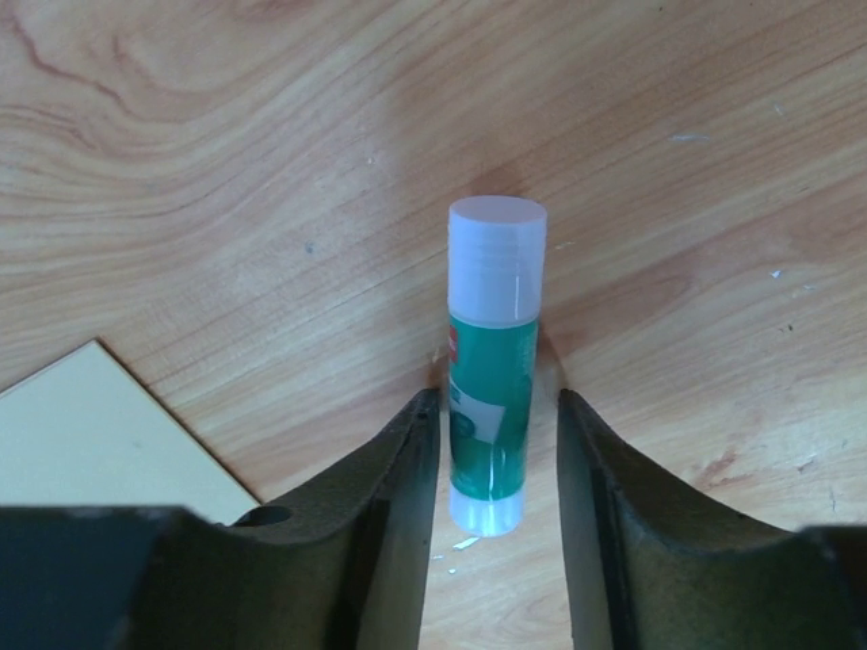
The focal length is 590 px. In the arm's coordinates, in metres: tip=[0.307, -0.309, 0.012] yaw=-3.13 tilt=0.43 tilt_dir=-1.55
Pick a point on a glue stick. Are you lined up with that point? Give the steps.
Glue stick: pixel (495, 222)
Spot straight below the gripper: (498, 399)
Offset right in the picture: about 0.000 m
Offset up in the picture: about 0.050 m
Picture right, in the arm's axes = (cos(yaw), sin(yaw)) = (cos(-3.13), sin(-3.13)) = (-1.000, -0.012)
Picture up, in the arm's axes = (-sin(yaw), cos(yaw)) = (0.012, -1.000)
Move = offset right * picture right + offset up * picture up = 0.000 * (-1.000, -0.012) + 0.050 * (0.012, -1.000) = (0.001, -0.050) m
New position = tip + move = (0.307, -0.309) + (0.001, -0.050) = (0.308, -0.359) m
Distance to move = sqrt(0.001^2 + (-0.050)^2) = 0.050 m
Lined up (within 0.02 m)? 0.050 >= 0.02, so no
